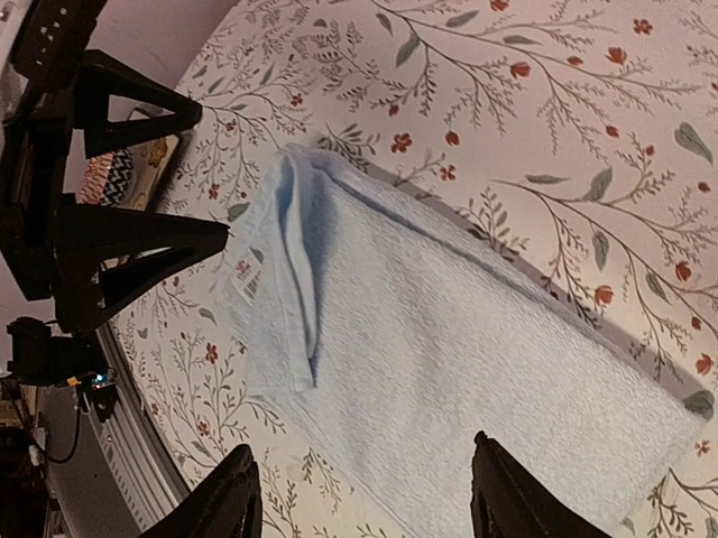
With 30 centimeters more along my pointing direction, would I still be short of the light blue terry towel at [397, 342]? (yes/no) no
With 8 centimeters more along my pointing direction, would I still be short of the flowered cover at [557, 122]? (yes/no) yes
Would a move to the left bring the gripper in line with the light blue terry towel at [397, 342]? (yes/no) no
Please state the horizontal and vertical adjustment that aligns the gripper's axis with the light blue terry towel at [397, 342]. right: 2.2 centimeters; down: 5.3 centimeters
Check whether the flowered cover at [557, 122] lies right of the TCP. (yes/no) yes
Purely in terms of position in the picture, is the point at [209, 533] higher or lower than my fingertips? lower
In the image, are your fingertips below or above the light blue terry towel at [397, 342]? below
